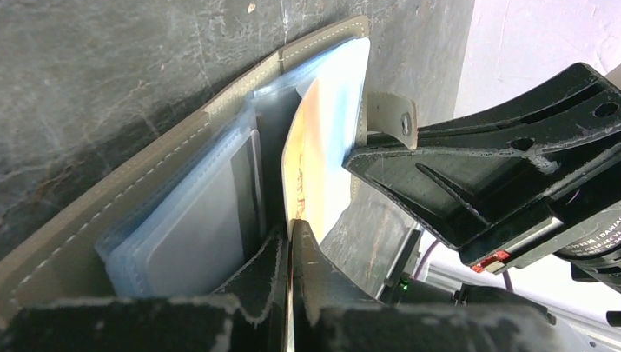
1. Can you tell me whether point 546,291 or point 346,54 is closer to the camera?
Point 346,54.
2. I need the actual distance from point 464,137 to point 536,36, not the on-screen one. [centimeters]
42.1 centimeters.
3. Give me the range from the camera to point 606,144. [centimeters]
16.0 centimeters.
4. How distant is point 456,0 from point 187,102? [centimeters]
36.4 centimeters.
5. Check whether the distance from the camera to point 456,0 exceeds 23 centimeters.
Yes.
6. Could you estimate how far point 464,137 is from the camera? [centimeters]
18.2 centimeters.
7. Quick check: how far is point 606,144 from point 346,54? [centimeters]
11.5 centimeters.
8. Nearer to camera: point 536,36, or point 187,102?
Point 187,102.
